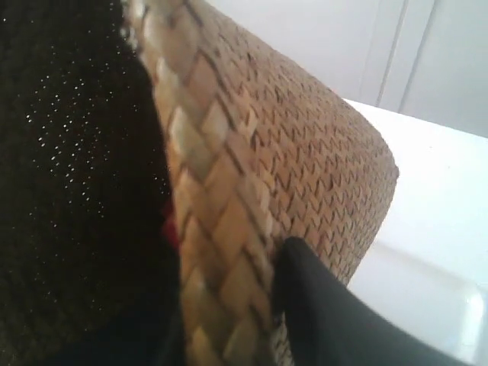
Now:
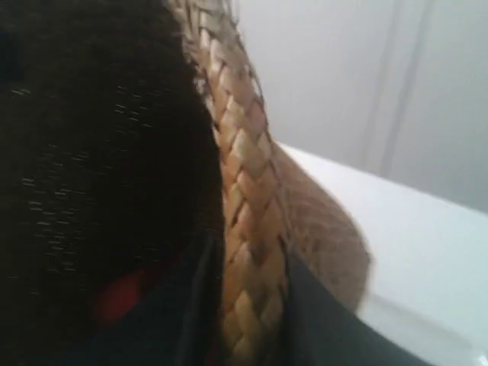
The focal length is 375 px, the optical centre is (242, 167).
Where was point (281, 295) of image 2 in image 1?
on the gripper
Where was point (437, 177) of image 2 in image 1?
[457, 102]
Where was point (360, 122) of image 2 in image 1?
[369, 41]
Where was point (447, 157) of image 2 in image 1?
[470, 78]
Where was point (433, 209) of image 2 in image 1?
[451, 138]
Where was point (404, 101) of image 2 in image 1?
[421, 12]
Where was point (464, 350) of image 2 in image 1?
[470, 296]
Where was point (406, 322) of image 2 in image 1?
[407, 266]
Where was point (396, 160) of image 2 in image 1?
[410, 84]
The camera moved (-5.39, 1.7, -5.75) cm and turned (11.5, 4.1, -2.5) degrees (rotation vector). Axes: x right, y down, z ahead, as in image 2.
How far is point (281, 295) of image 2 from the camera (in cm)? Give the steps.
Match in image 1: it moves with the camera, so can't triangulate
Depth ≈ 7.7 cm
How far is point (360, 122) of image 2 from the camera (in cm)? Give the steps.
Match in image 1: (369, 41)
Lens distortion: small
Without the rotation = (369, 41) rotated by (-11.5, -4.1, 2.5) degrees = (338, 127)
Parallax in x = 338 − 360 = -22 px
Pixels from centre = 338 − 242 = 96 px
Depth = (focal length × move right − pixels from centre × move ahead) / parallax = (375 × (-5.39) − 96 × (-5.75)) / (-22) = (-2021.25 − (-552)) / (-22) = -1469.25 / (-22) = 66.8 cm
